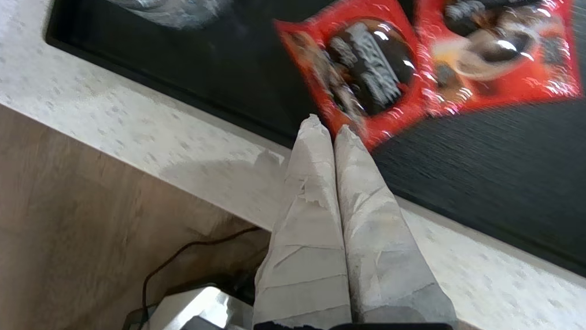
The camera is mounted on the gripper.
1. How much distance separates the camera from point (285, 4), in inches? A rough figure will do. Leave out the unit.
6
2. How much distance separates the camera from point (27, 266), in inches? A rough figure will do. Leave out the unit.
47
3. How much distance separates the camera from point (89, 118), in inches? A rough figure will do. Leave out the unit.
7
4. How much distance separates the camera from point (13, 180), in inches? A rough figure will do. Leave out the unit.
44
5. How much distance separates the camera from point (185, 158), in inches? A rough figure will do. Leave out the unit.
7
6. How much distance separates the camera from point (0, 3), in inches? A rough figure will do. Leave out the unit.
7
